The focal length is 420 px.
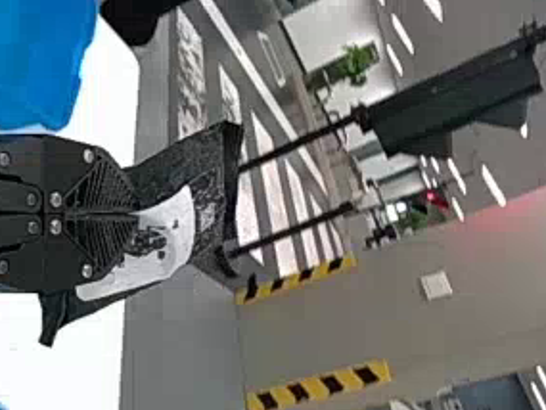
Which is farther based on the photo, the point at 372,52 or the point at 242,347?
the point at 372,52

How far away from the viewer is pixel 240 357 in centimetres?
235.8

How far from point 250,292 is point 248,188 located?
1.338 meters

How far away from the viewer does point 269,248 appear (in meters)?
3.572

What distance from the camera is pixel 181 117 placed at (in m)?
2.927

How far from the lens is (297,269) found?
13.602ft

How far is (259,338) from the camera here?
2363 mm

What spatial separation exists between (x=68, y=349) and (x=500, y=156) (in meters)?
6.039

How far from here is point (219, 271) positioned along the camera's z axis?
2.562 m

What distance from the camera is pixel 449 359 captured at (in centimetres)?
192.2

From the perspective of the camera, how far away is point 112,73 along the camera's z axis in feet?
2.548

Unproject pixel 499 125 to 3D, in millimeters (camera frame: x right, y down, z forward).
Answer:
(1037, -365, 1916)

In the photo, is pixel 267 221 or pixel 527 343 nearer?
pixel 527 343

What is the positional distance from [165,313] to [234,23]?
518.5 centimetres

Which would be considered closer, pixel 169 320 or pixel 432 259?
pixel 169 320

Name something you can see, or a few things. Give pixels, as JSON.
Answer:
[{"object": "black packet", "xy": [209, 179]}]

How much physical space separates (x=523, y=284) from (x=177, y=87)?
2.548 metres

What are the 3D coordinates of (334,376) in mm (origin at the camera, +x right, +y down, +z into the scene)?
(309, 871, 2094)
